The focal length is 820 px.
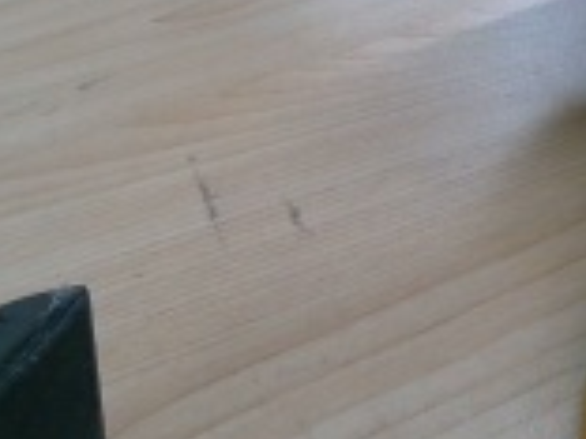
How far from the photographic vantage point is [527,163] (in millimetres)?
232

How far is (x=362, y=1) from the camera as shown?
0.303m

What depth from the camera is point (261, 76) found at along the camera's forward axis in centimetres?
27.9

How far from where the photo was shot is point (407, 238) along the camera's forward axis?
0.218m

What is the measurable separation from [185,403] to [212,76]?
0.421ft

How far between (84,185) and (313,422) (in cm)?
11.1

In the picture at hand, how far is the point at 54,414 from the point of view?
83 millimetres

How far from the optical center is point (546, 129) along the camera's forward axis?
240mm

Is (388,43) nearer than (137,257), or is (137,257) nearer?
(137,257)

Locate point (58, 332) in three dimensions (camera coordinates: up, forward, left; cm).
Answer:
(-1.2, 8.5, 2.4)

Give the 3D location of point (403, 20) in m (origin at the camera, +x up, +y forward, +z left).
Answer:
(0.070, 0.291, -0.040)

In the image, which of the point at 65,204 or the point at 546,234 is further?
the point at 65,204

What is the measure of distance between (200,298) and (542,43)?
5.71 inches

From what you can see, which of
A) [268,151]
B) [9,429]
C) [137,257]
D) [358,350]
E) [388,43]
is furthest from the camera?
[388,43]

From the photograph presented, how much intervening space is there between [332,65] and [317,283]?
0.312 ft

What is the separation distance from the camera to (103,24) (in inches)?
12.41

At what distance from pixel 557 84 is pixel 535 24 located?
0.034 meters

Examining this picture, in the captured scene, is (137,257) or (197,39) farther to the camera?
(197,39)

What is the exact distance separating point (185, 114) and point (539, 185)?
11.5 centimetres

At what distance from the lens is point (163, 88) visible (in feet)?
0.926

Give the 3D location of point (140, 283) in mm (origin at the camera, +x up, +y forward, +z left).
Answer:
(-17, 221, 40)

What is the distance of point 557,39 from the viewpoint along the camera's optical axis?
27.1 cm

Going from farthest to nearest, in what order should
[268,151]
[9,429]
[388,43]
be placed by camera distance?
[388,43]
[268,151]
[9,429]
